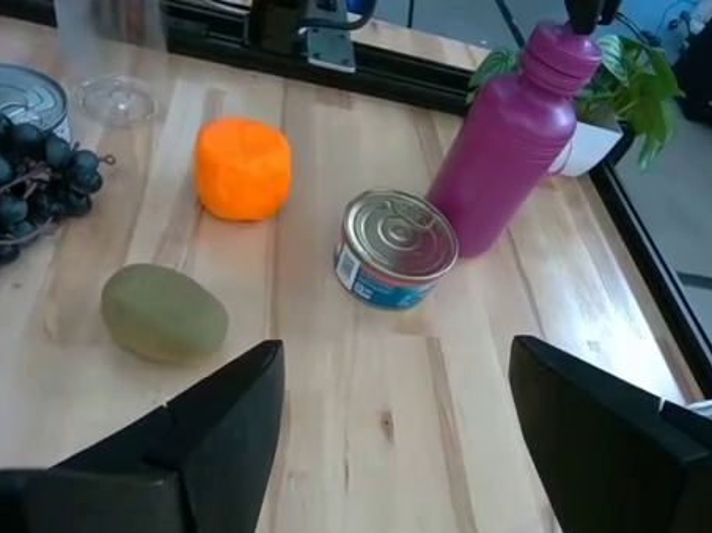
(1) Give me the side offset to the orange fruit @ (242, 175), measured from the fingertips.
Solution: left by 0.091 meters
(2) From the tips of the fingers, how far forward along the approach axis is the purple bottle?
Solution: 0.254 meters
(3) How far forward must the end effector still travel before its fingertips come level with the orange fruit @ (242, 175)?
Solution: 0.254 meters
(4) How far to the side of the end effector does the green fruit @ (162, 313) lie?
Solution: left by 0.118 meters
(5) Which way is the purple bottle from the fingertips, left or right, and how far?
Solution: right by 0.092 meters
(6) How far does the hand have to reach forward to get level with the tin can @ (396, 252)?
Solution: 0.244 meters
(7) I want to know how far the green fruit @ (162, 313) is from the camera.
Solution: 0.277 meters
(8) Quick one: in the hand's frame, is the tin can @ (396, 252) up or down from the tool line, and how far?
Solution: down by 0.053 meters
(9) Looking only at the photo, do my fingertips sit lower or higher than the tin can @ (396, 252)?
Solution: lower
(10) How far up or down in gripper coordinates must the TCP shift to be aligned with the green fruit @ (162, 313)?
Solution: down by 0.060 meters
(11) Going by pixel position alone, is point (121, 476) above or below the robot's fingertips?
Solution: below
